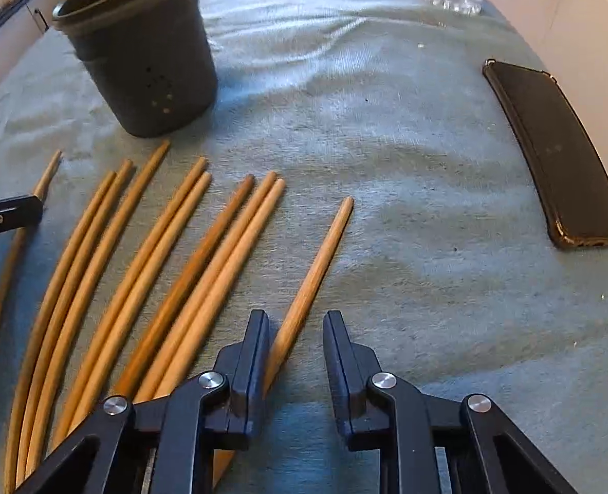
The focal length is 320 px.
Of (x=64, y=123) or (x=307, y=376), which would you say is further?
(x=64, y=123)

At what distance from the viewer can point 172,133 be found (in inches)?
6.89

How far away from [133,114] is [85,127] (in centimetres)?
7.3

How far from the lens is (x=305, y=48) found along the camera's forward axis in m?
0.20

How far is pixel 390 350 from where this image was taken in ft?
0.40

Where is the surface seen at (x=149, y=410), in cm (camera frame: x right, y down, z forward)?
(-4.0, 4.4, 6.9)

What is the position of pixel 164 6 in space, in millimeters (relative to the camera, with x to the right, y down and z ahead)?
(-64, -112, 105)

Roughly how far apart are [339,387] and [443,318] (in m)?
0.07

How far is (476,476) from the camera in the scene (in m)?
0.05

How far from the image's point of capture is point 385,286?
134 mm

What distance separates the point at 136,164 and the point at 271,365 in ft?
0.46

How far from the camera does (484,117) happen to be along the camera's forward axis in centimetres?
17.3

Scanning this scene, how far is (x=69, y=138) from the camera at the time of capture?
0.18 meters

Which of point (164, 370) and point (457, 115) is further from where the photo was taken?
point (457, 115)

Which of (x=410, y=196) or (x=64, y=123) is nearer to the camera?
(x=410, y=196)

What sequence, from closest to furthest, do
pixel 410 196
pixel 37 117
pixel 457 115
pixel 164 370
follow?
1. pixel 164 370
2. pixel 410 196
3. pixel 457 115
4. pixel 37 117

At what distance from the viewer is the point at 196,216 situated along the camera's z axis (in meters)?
0.15

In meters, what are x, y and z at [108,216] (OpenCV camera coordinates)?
(-0.110, -0.017, 0.153)

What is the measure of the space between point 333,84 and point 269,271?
0.13 m

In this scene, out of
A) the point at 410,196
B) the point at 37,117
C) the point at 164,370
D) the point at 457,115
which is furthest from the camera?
the point at 37,117

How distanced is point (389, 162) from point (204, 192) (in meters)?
0.10

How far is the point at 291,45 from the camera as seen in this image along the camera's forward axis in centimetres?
20.6

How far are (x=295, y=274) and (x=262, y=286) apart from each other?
0.01 m
